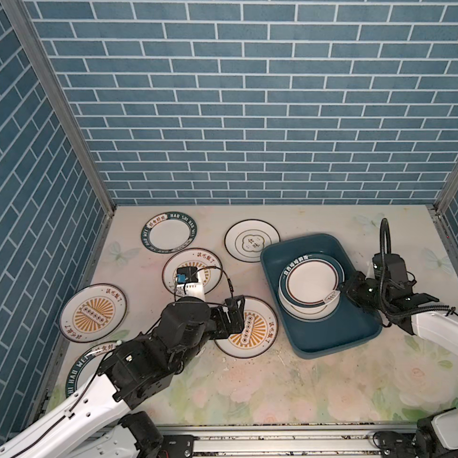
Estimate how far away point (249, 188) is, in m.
1.250
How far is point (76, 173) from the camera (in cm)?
109.3
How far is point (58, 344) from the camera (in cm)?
96.8
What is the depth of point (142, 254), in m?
1.117
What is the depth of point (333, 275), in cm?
96.2
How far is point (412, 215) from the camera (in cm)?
123.4
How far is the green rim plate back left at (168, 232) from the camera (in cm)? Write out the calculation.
Real size: about 18.1 cm
Edge pixels: (150, 250), (187, 213)
Size in pixels = sqrt((187 - 150)^2 + (250 - 213)^2) = 52 px
Focal length: about 350 px
Distance = focal length * real size / size in pixels = 350 * 18.1 / 52 = 121.8 cm
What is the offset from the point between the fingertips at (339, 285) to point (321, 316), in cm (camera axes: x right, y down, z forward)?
-4.4, 8.6, 2.0
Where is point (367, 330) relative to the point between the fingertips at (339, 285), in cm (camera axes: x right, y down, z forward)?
7.8, 12.0, 0.9
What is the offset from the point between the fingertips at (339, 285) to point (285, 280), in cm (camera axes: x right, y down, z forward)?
-13.8, -0.6, 7.7
